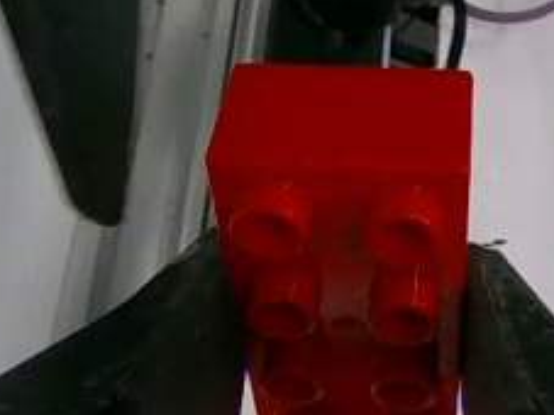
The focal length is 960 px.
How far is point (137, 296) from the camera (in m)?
0.115
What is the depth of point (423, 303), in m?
0.121
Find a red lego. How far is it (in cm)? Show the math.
Position in the image: (342, 294)
Endpoints: (226, 260), (467, 270)
Size in the image = sqrt((467 - 226)**2 + (270 - 260)**2) = 241 px
Actual size ~ 3.1 cm
Distance from the camera = focal length * actual size / size in the image = 960 * 3.1 / 241 = 12.3 cm
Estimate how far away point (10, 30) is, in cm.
13.6
